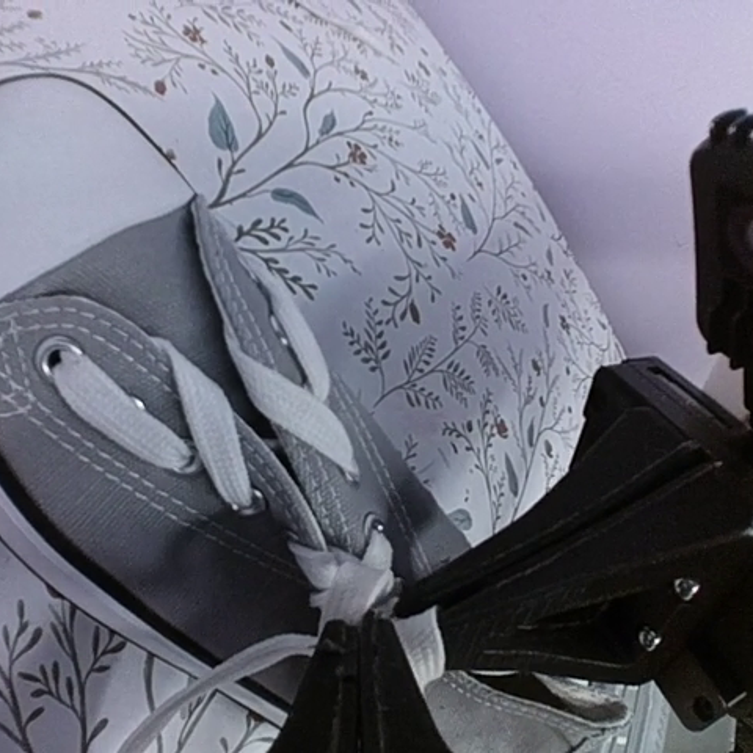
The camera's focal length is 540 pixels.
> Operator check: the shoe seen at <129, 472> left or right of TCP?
Left, I think.
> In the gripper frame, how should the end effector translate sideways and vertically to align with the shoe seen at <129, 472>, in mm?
Shift 45 millimetres left and 27 millimetres up.
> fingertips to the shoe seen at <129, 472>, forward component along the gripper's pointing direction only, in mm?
Around 16 millimetres forward.
